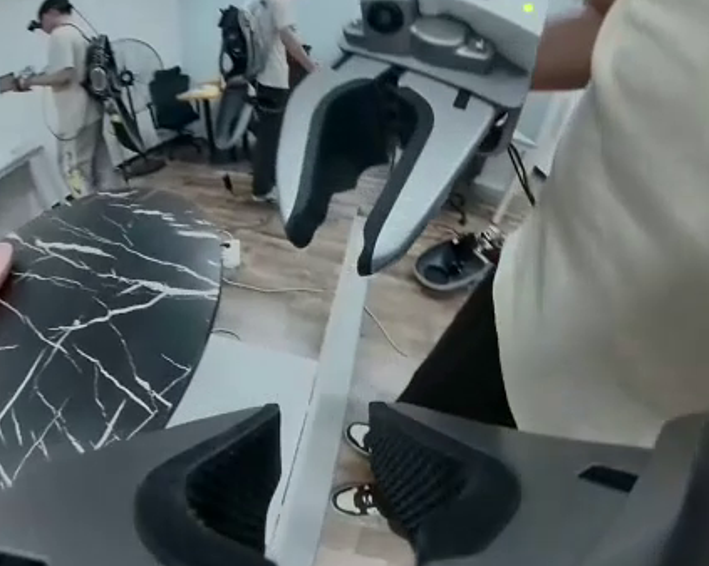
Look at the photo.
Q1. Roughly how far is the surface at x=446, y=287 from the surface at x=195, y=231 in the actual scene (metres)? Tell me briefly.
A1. Approximately 1.22 metres.

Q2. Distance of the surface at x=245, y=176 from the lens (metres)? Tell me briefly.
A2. Approximately 2.08 metres.

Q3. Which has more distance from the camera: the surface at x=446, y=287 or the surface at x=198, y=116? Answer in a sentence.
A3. The surface at x=198, y=116 is further away.

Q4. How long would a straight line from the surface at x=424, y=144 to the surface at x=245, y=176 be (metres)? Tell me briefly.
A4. Roughly 2.40 metres.

